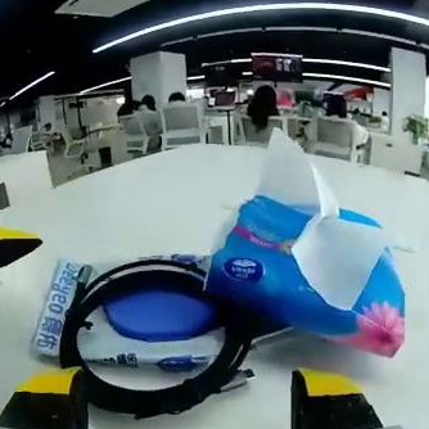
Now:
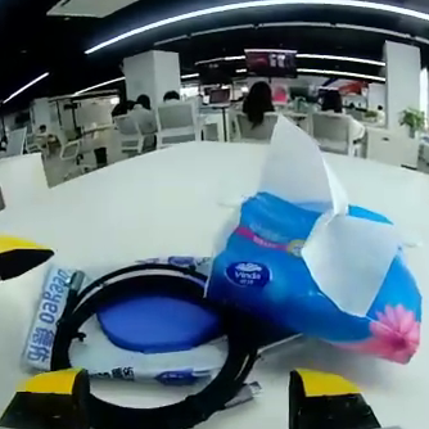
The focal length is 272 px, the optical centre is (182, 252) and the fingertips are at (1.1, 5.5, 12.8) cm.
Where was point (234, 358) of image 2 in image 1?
[229, 347]
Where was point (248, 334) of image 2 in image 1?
[244, 326]
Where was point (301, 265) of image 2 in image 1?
[292, 262]
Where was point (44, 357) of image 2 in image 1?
[52, 345]
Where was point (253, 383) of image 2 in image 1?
[247, 370]
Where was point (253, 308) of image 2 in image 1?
[249, 302]
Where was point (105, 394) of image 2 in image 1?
[110, 378]
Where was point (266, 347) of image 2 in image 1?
[260, 338]
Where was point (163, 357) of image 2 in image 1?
[164, 345]
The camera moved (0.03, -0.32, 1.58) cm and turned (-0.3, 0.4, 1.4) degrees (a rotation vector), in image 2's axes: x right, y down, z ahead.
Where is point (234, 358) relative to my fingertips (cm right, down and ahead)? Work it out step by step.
Same point in image 1: (229, 347)
Lens distortion: too large to triangulate
Depth ~ 14.2 cm
Right of the camera ~ 2.9 cm
Down from the camera ~ 6.0 cm
From the fingertips = (right, down, depth) - fingertips = (2.9, 6.0, 14.2) - (1.1, 5.5, 12.8) = (1.8, 0.5, 1.4) cm
Between the fingers? maybe
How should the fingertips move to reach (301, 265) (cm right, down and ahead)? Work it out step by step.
Same point in image 1: (292, 262)
Lens distortion: small
Without the rotation = (292, 262) rotated by (0.3, -0.4, -1.4) degrees = (290, 258)
Parallax in x = 290 - 301 = -11 px
Pixels from centre = 290 - 182 = 108 px
Depth = (focal length * move right - pixels from centre * move ahead) / parallax = (272 * 0.03 - 108 * 1.58) / (-11) = (8.16 - 170.64) / (-11) = -162.48 / (-11) = 14.8 cm
Right of the camera ~ 6.9 cm
Down from the camera ~ 0.7 cm
From the fingertips = (right, down, depth) - fingertips = (6.9, 0.7, 14.8) - (1.1, 5.5, 12.8) = (5.8, -4.8, 2.0) cm
Between the fingers? no
